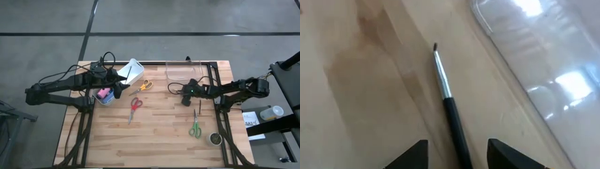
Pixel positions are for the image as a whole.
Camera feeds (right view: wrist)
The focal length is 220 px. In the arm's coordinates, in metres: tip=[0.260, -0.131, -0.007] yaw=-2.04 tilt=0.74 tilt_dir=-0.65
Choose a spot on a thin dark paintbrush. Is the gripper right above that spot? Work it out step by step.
Thin dark paintbrush: at (453, 122)
Spot straight below the gripper: (458, 156)
Gap right in the picture ~ -0.002 m
Gap up in the picture ~ 0.018 m
Picture right, in the arm's axes = (cos(yaw), sin(yaw)) = (cos(-2.04), sin(-2.04)) = (-0.452, -0.892)
Picture up, in the arm's axes = (-sin(yaw), cos(yaw)) = (0.892, -0.452)
Move = gap right * picture right + gap up * picture up = -0.002 * (-0.452, -0.892) + 0.018 * (0.892, -0.452) = (0.017, -0.006) m
Target = tip + move = (0.260, -0.131) + (0.017, -0.006) = (0.277, -0.137) m
Length of the move = sqrt(0.017**2 + (-0.006)**2) = 0.018 m
Lined up (within 0.02 m)? 0.018 < 0.02, so yes
